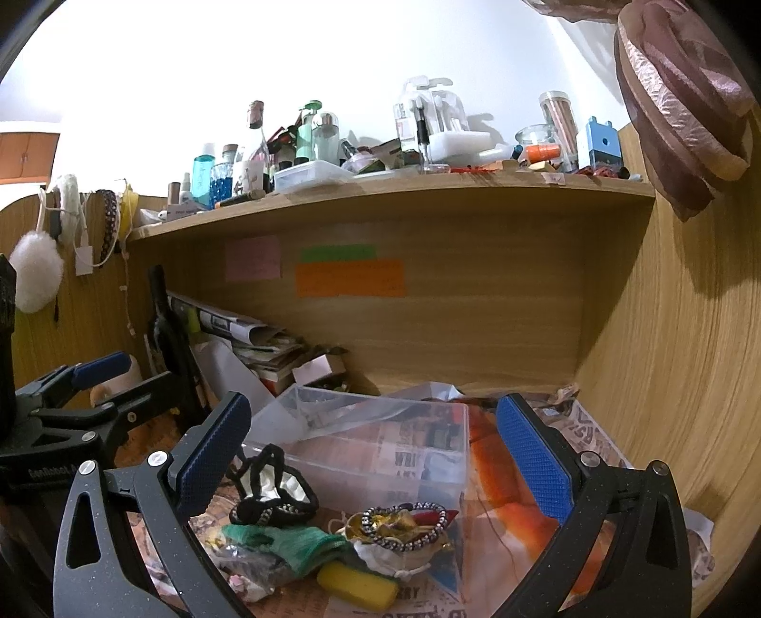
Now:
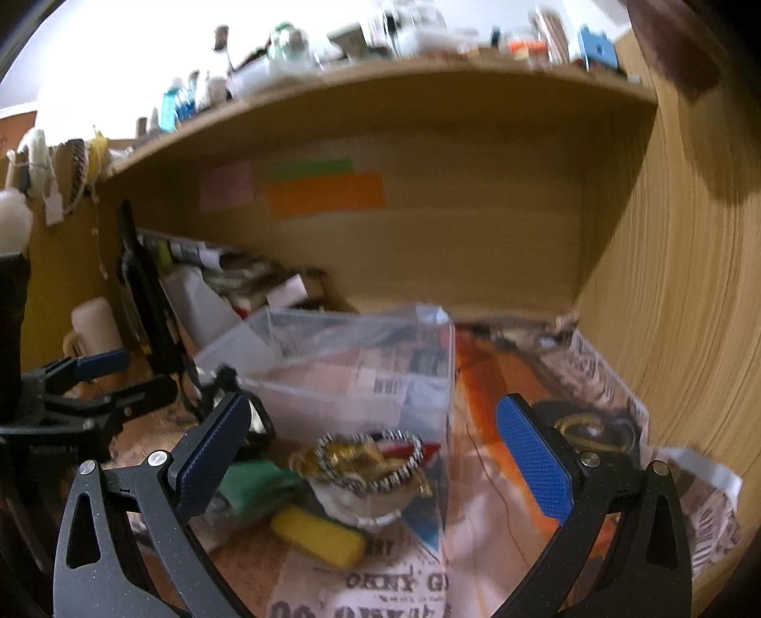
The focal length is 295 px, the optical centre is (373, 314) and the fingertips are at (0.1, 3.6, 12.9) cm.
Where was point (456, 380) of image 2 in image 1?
[468, 452]
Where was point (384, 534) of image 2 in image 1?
[412, 582]
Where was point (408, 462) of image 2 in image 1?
[436, 527]
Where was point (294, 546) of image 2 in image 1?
[336, 594]
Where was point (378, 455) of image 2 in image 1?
[413, 522]
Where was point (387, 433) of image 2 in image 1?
[417, 505]
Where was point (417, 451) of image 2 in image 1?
[443, 518]
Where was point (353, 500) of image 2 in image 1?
[392, 557]
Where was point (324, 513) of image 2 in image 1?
[366, 567]
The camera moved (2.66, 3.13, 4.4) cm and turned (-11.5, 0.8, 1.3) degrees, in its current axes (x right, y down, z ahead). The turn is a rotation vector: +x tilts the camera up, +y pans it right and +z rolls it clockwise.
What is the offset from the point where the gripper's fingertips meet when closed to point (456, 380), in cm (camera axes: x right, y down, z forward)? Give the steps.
Match in image 1: (468, 452)
Lens distortion: too large to triangulate
Estimated depth ≈ 35.1 cm
Right of the camera ≈ 10.4 cm
Down from the camera ≈ 8.3 cm
From the fingertips = (right, down, depth) − fingertips = (10.4, 8.3, 35.1) − (0.1, 3.6, 12.9) = (10.3, 4.7, 22.2) cm
Is that point where the fingertips would close? no
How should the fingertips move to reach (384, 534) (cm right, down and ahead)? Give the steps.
Match in image 1: (412, 582)
Lens distortion: too large to triangulate
Estimated depth ≈ 17.0 cm
Right of the camera ≈ 0.8 cm
Down from the camera ≈ 16.0 cm
From the fingertips = (right, down, depth) − fingertips = (0.8, 16.0, 17.0) − (0.1, 3.6, 12.9) = (0.7, 12.4, 4.1) cm
Is that point where the fingertips would close? no
